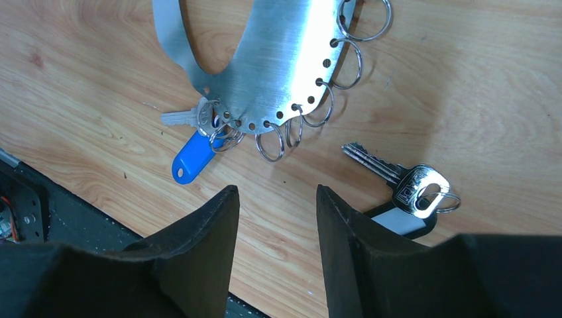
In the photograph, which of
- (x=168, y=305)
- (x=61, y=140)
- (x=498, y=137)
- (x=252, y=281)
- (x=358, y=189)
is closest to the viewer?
(x=168, y=305)

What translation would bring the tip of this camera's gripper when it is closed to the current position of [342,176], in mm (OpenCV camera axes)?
(40, -8, 4)

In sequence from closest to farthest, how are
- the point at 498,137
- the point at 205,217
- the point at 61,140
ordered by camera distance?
1. the point at 205,217
2. the point at 498,137
3. the point at 61,140

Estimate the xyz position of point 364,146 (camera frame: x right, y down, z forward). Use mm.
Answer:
(44, -5, 144)

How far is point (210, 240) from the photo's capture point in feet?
0.289

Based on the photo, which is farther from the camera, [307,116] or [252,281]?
[252,281]

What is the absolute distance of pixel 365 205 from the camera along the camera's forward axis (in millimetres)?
152

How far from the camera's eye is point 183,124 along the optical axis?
0.191m

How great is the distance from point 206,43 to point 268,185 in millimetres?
92

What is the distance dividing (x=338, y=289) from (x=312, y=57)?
0.334ft

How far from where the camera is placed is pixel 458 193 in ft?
0.431

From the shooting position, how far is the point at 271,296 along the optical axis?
0.199m

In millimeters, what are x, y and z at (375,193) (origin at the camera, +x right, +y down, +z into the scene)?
(51, 19, 148)

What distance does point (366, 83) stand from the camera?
136mm

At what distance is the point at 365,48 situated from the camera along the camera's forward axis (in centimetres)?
13.2

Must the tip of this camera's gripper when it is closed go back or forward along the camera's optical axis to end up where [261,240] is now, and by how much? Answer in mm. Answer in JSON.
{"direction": "forward", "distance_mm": 40}

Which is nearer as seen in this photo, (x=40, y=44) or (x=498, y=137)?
(x=498, y=137)

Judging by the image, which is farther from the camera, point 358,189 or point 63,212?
point 63,212

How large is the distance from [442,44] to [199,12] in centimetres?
12.8

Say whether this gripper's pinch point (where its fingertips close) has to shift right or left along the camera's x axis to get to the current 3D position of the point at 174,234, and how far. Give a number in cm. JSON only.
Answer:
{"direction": "left", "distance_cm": 2.4}

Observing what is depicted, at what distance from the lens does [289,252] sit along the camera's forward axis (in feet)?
0.597

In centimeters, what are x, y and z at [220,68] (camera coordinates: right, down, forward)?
(-3.4, -5.2, 16.8)

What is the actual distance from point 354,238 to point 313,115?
0.282ft

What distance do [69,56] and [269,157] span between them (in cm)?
18.6

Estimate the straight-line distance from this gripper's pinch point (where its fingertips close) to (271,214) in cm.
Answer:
3.5

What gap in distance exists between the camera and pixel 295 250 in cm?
17.9

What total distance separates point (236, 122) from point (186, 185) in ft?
0.229
